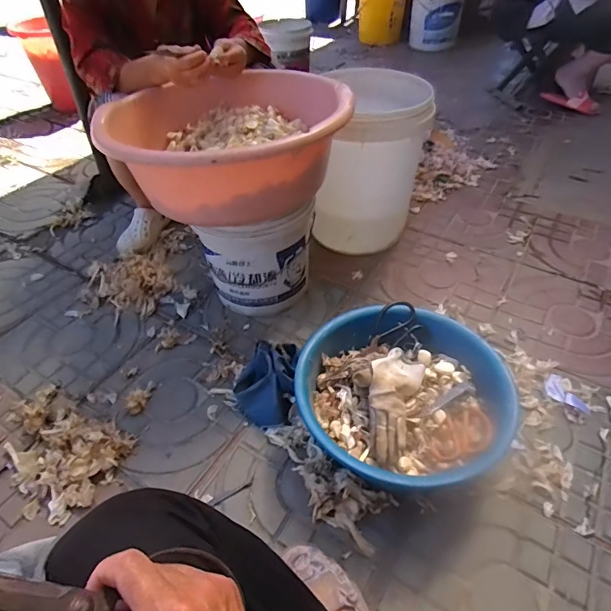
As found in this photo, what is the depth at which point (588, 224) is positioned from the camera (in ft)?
3.88

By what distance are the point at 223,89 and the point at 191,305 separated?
20.21 inches

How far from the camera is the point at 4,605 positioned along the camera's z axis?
0.673 feet

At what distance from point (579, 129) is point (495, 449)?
1.49 meters

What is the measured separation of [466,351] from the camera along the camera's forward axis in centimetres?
75.5

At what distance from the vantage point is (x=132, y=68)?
0.95 metres

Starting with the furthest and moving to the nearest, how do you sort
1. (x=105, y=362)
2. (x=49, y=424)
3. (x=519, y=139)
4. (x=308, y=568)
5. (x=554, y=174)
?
(x=519, y=139) > (x=554, y=174) > (x=105, y=362) > (x=49, y=424) > (x=308, y=568)

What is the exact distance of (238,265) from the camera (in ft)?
2.89

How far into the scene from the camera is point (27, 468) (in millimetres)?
728

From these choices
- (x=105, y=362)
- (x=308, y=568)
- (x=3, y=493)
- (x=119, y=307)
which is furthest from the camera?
(x=119, y=307)

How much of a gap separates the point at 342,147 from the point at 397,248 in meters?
0.34

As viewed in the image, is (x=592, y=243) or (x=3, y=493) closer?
(x=3, y=493)

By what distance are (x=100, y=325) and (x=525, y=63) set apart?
1942mm

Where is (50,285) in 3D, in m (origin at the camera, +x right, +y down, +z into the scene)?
(-0.663, -0.052, 1.105)

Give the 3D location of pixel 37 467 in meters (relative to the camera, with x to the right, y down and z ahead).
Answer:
(-0.453, 0.275, 0.720)

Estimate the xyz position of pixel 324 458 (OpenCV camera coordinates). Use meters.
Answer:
(0.032, 0.253, 0.701)

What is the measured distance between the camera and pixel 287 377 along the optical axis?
750 mm

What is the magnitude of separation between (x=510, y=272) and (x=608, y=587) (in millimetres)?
666

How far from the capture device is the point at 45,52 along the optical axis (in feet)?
6.78

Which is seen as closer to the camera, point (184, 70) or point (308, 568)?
point (308, 568)

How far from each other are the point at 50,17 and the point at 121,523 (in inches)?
50.48

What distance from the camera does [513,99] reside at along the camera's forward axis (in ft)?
5.89

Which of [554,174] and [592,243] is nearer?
[592,243]
